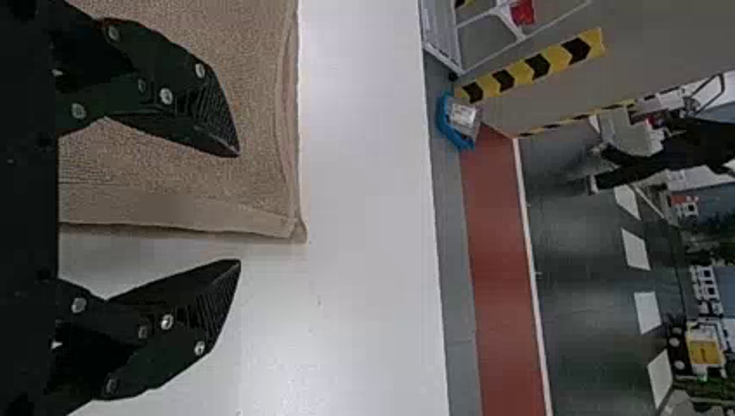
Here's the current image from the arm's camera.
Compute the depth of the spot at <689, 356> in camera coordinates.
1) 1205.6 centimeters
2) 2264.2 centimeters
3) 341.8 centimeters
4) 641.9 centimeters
4) 641.9 centimeters
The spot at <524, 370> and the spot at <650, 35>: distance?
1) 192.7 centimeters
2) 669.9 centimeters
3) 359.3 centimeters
1) 192.7 centimeters
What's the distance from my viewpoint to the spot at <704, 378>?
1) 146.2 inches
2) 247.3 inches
2) 247.3 inches
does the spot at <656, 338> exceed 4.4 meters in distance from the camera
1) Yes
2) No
1) Yes
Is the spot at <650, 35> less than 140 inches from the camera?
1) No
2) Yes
2) Yes
